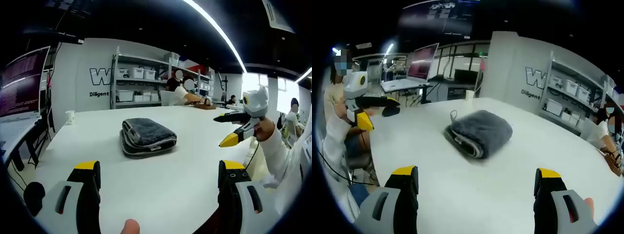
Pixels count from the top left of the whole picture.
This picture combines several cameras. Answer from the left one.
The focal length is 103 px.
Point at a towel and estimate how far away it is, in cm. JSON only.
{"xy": [147, 136], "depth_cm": 32.6}
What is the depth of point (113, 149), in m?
0.319
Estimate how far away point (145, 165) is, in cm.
25.8
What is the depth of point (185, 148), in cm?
35.2
